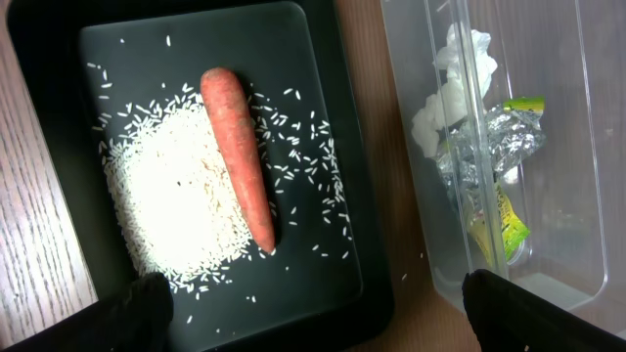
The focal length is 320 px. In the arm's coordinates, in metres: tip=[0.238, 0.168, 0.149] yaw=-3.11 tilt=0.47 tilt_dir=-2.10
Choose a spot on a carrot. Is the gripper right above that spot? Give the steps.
Carrot: pixel (220, 87)
Spot straight below the gripper: (263, 211)
Gap right in the picture ≈ -0.029 m
Gap up in the picture ≈ 0.086 m
Picture right, in the arm's axes = (cos(yaw), sin(yaw)) = (cos(-3.11), sin(-3.11)) = (-1.000, -0.032)
Picture up, in the arm's axes = (-sin(yaw), cos(yaw)) = (0.032, -1.000)
Move = gap right × picture right + gap up × picture up = -0.029 × (-1.000, -0.032) + 0.086 × (0.032, -1.000) = (0.032, -0.085) m
Target = tip + move = (0.238, 0.168) + (0.032, -0.085) = (0.270, 0.083) m
Length of the move = √(0.032² + (-0.085)²) = 0.091 m
Lined up (within 0.02 m)? 0.091 ≥ 0.02, so no
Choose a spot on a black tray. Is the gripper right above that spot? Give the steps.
Black tray: pixel (320, 309)
Spot straight below the gripper: (263, 211)
Gap right in the picture ≈ 0.048 m
Gap up in the picture ≈ -0.089 m
Picture right, in the arm's axes = (cos(yaw), sin(yaw)) = (cos(-3.11), sin(-3.11)) = (-1.000, -0.032)
Picture up, in the arm's axes = (-sin(yaw), cos(yaw)) = (0.032, -1.000)
Move = gap right × picture right + gap up × picture up = 0.048 × (-1.000, -0.032) + (-0.089) × (0.032, -1.000) = (-0.051, 0.087) m
Target = tip + move = (0.238, 0.168) + (-0.051, 0.087) = (0.187, 0.255) m
Length of the move = √((-0.051)² + 0.087²) = 0.101 m
Lined up (within 0.02 m)? 0.101 ≥ 0.02, so no
